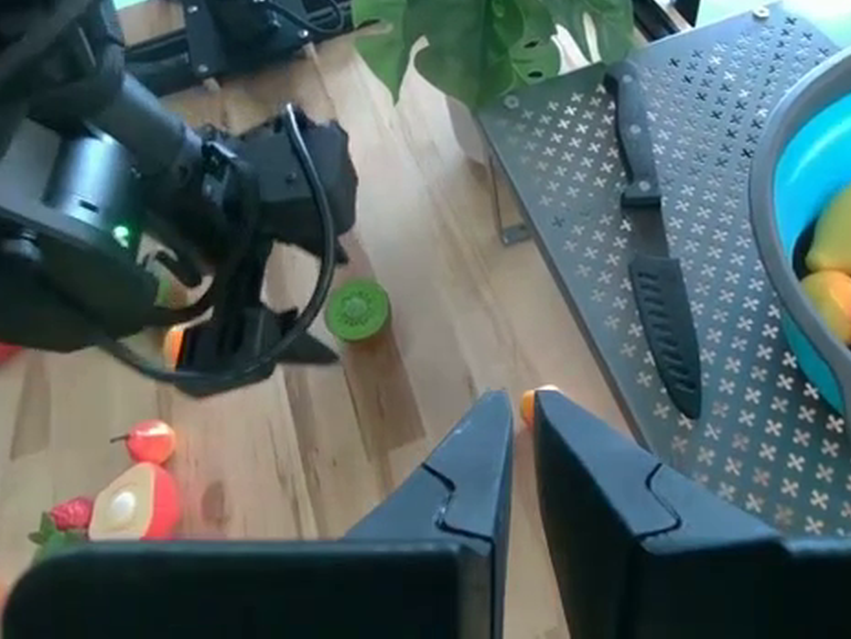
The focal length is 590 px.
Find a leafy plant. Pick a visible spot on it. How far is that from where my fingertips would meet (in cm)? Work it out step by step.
Where the fingertips would meet: pixel (531, 410), depth ≈ 10.9 cm
Leafy plant: pixel (487, 22), depth ≈ 32.6 cm
Ahead = object depth - fingertip depth = 32.6 - 10.9 = 21.7 cm
Right of the fingertips ≈ -0.3 cm
Down from the fingertips ≈ -17.7 cm
Total distance = √(ahead² + right² + down²) = √(21.7² + (-0.3)² + (-17.7)²) = 28.0 cm
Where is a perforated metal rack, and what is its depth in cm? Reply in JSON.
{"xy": [764, 447], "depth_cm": 24.6}
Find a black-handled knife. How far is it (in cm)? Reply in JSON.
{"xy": [654, 270], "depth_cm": 28.7}
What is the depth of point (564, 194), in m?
0.322
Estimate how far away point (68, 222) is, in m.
0.205
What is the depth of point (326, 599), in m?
0.034
